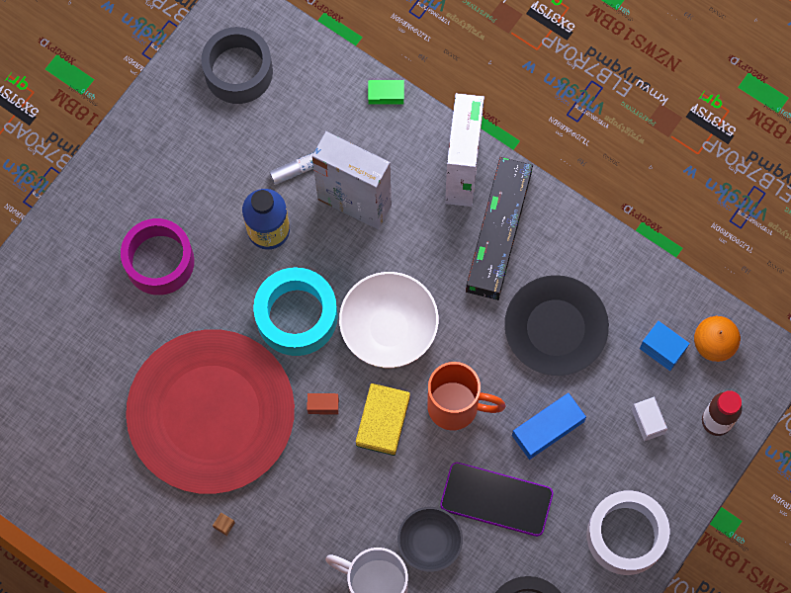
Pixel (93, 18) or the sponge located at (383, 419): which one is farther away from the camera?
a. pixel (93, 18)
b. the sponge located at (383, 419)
a
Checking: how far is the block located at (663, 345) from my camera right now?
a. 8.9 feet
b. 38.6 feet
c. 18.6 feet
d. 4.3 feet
a
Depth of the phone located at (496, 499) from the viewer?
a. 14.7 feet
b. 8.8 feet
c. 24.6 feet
b
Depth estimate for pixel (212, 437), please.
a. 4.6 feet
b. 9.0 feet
b
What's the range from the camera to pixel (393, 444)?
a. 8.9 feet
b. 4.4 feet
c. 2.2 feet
a
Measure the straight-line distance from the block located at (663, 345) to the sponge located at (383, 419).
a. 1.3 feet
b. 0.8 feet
a
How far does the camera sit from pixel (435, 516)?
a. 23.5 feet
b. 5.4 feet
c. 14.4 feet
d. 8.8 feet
d
